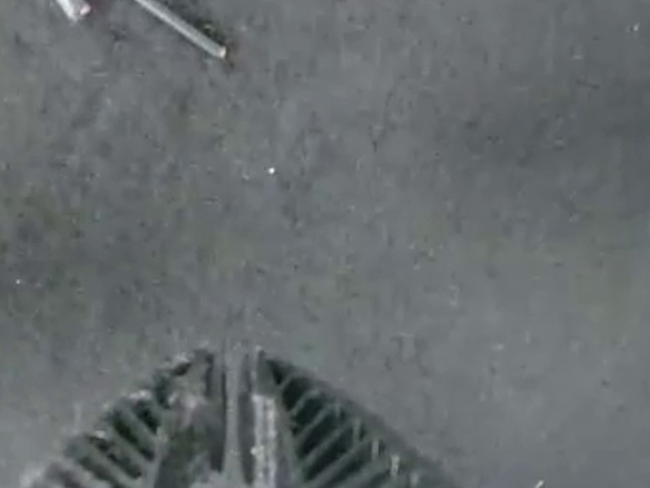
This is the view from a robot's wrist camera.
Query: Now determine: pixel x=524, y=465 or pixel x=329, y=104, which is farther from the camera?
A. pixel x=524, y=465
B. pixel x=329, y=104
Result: A. pixel x=524, y=465
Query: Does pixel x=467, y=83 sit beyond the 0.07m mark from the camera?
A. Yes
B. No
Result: A. Yes
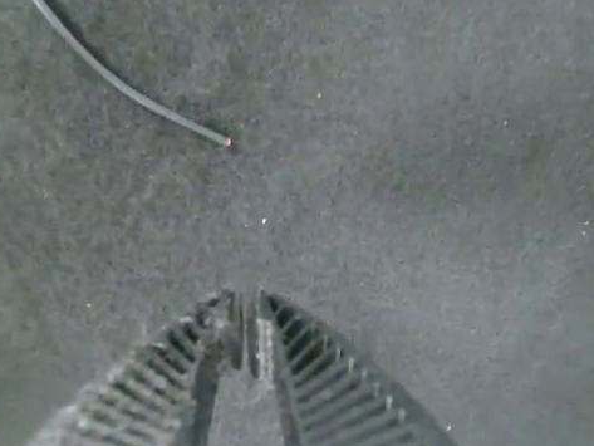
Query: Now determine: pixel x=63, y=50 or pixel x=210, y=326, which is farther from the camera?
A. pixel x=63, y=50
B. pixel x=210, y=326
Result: A. pixel x=63, y=50
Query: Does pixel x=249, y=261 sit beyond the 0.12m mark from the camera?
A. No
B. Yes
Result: B. Yes
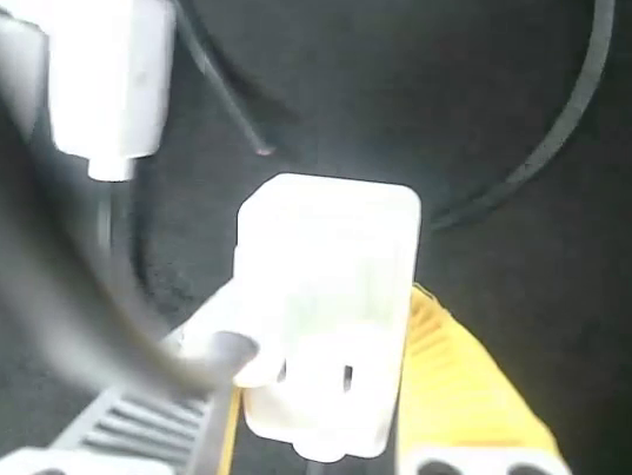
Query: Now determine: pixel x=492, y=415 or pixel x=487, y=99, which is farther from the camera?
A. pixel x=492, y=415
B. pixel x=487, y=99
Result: B. pixel x=487, y=99
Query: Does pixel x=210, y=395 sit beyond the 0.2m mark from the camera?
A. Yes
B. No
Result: B. No
